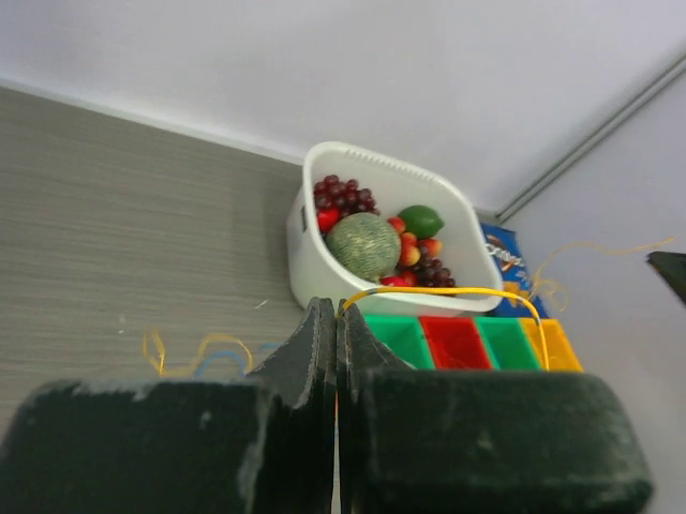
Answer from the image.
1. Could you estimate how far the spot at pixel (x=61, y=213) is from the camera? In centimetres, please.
55.2cm
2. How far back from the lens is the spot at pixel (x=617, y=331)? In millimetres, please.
856mm
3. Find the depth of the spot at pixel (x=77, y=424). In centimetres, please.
3.2cm
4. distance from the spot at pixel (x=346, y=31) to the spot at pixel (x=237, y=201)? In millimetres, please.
329mm
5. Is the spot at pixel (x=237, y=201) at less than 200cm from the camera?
yep
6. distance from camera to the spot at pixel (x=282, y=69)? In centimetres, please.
70.6cm
